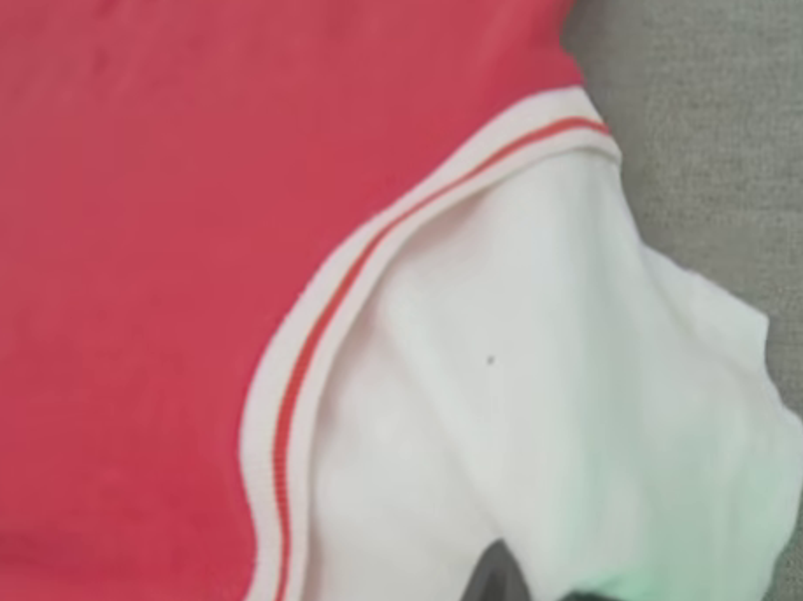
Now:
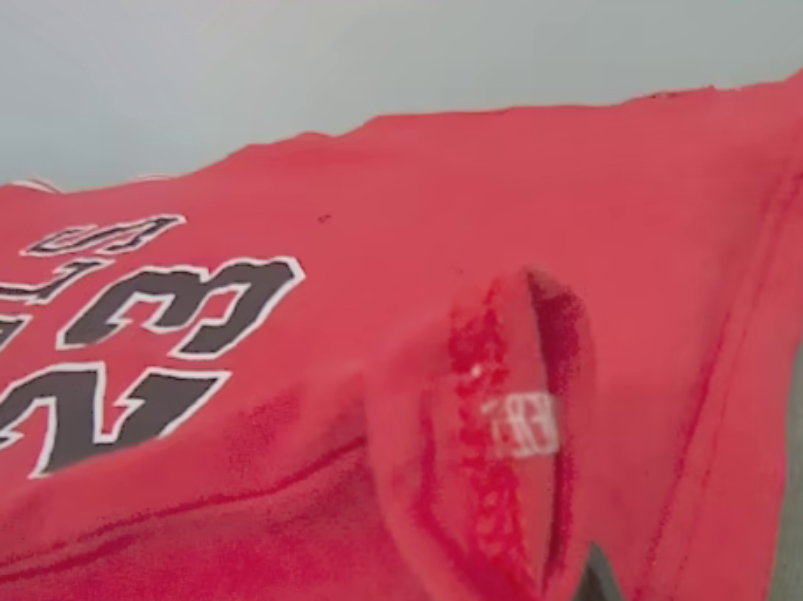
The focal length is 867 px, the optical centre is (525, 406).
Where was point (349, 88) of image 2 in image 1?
out of view
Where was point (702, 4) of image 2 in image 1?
out of view
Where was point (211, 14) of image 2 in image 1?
out of view
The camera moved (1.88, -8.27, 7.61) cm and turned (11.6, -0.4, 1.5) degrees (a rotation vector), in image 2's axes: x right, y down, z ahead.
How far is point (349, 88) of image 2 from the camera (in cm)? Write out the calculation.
Match in image 1: out of view, so can't triangulate
Depth ≈ 45.1 cm
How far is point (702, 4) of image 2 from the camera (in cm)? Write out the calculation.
Match in image 1: out of view, so can't triangulate
Depth ≈ 39.1 cm
